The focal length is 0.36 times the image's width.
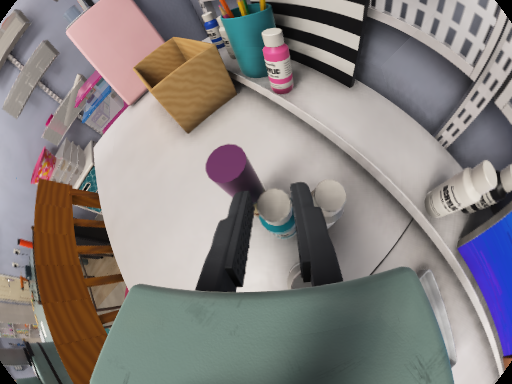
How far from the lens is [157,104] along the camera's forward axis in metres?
0.38

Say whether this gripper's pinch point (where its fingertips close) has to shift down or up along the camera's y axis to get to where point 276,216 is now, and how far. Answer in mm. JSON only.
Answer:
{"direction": "down", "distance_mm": 22}

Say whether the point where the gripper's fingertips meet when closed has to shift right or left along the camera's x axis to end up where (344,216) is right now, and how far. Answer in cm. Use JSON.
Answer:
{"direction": "right", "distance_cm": 9.6}

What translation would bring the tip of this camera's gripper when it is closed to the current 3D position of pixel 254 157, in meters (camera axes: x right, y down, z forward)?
(-0.014, -0.044, 0.126)

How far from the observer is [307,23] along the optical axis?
180 mm

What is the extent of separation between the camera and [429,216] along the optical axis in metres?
0.15

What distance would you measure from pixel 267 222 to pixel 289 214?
1.8cm

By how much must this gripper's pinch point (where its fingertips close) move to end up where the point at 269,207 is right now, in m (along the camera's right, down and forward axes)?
(-0.002, 0.016, -0.006)

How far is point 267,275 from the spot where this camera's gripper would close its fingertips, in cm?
12.7

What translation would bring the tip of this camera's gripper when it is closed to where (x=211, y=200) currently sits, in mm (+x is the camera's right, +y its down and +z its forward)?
(-74, 17, 120)

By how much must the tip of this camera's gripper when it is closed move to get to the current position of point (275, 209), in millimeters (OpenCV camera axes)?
(2, 18, -8)

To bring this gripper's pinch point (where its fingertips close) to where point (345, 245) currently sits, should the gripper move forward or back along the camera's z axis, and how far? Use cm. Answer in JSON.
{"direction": "forward", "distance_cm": 6.1}

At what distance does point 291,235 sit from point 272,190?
80 mm

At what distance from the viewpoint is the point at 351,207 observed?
0.682 feet

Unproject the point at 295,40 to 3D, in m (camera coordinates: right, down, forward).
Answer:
(0.064, -0.247, 0.225)

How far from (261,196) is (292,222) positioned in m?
0.04

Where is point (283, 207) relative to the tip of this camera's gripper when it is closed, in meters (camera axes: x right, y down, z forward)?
(0.007, 0.016, -0.009)

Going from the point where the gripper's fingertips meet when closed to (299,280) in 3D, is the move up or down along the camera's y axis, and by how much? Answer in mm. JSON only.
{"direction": "down", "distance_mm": 64}

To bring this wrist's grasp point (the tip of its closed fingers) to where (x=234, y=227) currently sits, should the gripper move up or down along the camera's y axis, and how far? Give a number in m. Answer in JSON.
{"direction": "down", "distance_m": 0.023}

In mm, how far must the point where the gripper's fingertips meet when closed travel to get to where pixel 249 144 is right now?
152
